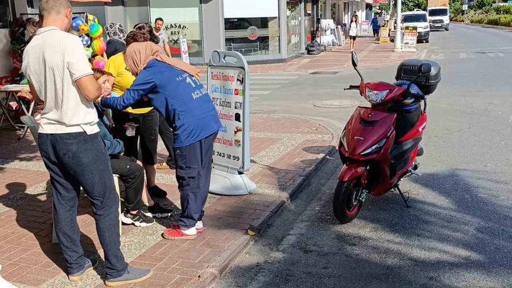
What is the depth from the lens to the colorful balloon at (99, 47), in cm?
924.2
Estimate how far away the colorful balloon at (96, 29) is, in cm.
955.5
